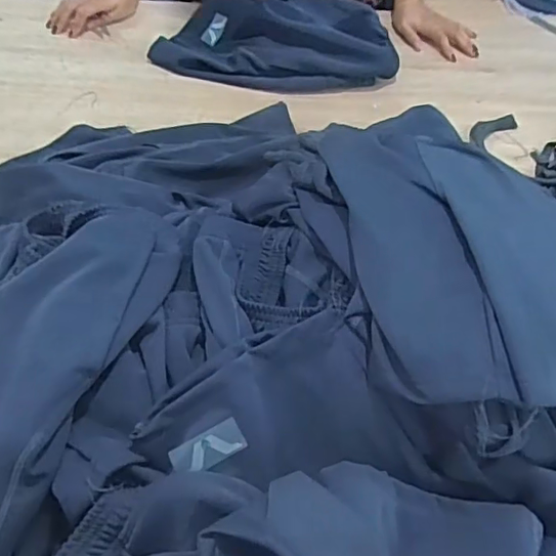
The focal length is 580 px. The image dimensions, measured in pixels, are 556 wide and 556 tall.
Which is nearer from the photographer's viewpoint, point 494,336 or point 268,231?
point 494,336

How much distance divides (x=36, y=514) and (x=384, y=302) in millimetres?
311

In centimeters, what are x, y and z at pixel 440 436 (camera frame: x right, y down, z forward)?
(12.6, 12.3, 44.9)

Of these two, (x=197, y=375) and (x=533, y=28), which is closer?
(x=197, y=375)

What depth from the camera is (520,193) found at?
1.714ft

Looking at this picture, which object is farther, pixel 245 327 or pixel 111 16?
pixel 111 16

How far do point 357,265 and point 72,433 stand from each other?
0.263m

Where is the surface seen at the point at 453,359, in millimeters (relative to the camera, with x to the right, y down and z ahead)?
(128, 60, 422)

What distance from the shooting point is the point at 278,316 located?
1.648 feet

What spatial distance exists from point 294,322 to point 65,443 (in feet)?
0.661

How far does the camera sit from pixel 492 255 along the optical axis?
17.51 inches

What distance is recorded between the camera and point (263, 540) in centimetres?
34.0

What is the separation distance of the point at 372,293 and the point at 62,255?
25.8 centimetres

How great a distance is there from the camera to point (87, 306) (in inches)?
18.48

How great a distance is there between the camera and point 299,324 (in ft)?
1.557

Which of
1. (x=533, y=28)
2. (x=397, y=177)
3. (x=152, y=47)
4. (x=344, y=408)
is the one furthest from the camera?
(x=533, y=28)

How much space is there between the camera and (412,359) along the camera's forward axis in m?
0.431

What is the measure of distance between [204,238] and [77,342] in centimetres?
15.3

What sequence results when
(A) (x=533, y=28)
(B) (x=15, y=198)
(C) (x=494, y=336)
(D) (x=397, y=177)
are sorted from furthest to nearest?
(A) (x=533, y=28) → (B) (x=15, y=198) → (D) (x=397, y=177) → (C) (x=494, y=336)

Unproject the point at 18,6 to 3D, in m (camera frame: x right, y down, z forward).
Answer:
(-0.439, -0.460, 0.969)

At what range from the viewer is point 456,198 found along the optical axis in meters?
0.489

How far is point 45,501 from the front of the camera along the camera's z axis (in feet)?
1.453

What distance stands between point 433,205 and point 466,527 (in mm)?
253
